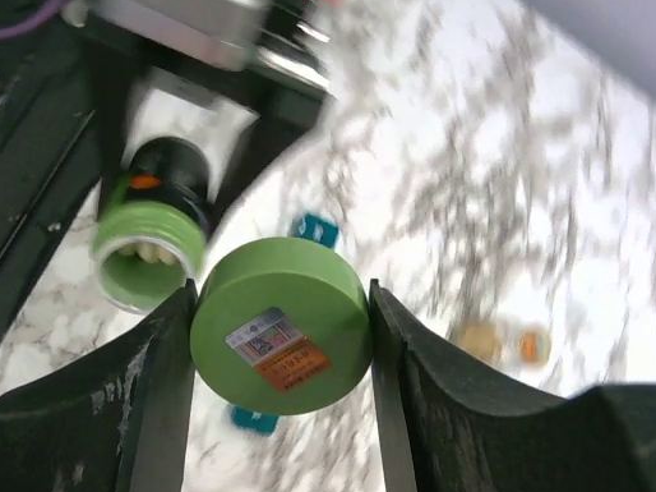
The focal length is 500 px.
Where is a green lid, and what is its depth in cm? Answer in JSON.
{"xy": [283, 297], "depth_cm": 12.5}
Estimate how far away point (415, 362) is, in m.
0.089
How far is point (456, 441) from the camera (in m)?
0.065
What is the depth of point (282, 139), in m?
0.218
